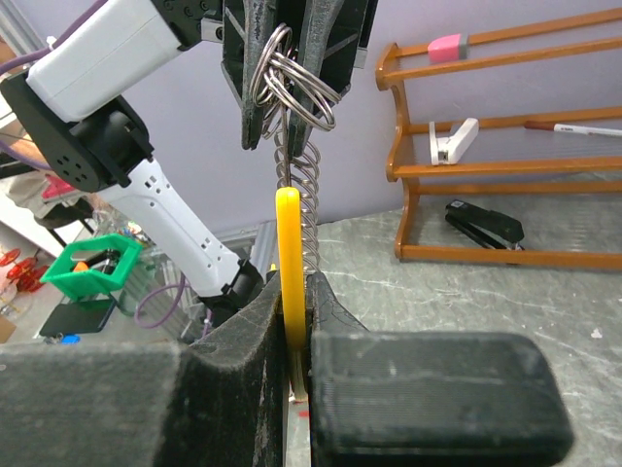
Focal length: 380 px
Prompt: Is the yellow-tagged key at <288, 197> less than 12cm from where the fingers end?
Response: yes

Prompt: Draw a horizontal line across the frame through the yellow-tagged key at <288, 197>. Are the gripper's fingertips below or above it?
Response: below

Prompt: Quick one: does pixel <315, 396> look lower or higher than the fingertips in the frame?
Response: lower

